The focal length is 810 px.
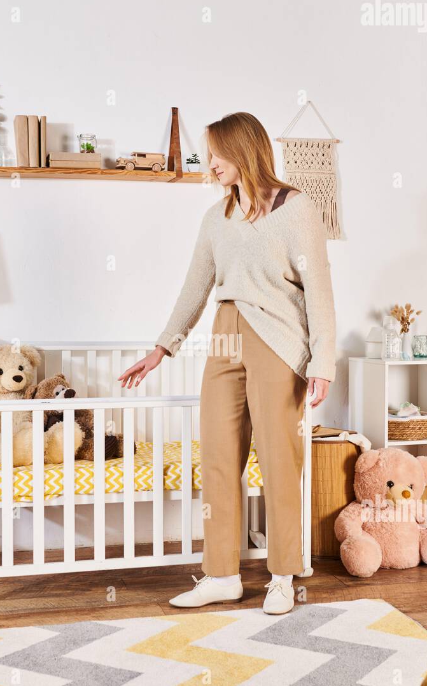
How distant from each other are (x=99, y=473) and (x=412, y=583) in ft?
3.19

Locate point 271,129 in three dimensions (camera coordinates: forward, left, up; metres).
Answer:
(3.05, -0.21, 0.79)

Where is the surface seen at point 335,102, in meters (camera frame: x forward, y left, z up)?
(3.13, -0.46, 0.91)

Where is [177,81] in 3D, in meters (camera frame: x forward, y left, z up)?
(2.94, 0.13, 0.93)

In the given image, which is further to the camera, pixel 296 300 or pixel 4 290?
pixel 4 290

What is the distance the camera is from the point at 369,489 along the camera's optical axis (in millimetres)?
2639

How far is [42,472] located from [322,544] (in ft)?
3.26

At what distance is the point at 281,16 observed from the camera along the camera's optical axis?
121 inches

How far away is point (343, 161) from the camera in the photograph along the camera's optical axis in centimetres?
313

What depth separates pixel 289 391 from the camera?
2051mm

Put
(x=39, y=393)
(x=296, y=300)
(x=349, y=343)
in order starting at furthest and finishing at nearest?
(x=349, y=343) → (x=39, y=393) → (x=296, y=300)

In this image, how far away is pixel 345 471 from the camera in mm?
2703

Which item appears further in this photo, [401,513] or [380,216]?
[380,216]

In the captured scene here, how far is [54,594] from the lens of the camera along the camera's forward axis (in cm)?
228

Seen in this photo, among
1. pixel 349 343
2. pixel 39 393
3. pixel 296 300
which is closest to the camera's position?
pixel 296 300

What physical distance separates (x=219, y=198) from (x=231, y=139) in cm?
92

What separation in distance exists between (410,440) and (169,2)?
178 cm

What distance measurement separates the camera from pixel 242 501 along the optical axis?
2.36 m

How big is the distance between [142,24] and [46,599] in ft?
6.42

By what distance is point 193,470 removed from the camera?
2427 millimetres

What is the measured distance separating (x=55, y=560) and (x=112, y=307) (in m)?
0.89

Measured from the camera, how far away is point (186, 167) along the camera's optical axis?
2.93 m
